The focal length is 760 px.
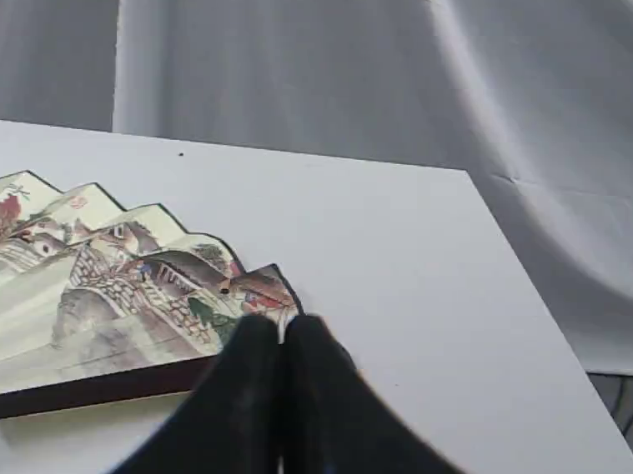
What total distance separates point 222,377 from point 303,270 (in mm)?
437

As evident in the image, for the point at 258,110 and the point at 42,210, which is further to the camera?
the point at 258,110

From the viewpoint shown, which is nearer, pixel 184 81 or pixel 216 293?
pixel 216 293

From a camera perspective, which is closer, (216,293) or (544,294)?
(216,293)

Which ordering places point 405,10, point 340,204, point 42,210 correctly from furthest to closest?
point 405,10 → point 340,204 → point 42,210

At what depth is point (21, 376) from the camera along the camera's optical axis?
37.2 cm

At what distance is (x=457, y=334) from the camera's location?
49.1cm

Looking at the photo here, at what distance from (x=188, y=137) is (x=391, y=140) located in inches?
15.66

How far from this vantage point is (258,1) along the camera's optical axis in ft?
4.398

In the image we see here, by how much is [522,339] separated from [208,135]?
40.73 inches

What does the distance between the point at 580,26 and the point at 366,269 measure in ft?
3.588

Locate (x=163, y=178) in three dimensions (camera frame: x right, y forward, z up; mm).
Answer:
(-126, 618, 48)

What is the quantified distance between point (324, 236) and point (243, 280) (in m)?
0.113

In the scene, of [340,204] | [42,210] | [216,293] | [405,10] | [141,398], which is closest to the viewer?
[141,398]

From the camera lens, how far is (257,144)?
4.788 feet

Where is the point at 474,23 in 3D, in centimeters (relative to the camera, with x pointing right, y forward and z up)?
(29.3, 140.3, 39.7)

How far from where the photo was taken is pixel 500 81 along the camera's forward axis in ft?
4.805

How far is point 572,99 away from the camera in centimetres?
150.9

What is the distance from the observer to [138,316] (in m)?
0.433

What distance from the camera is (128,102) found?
1376 millimetres

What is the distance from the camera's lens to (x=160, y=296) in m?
0.453

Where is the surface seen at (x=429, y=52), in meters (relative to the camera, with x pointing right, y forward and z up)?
(0.211, 1.411, 0.346)

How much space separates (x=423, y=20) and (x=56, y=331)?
1.125 m
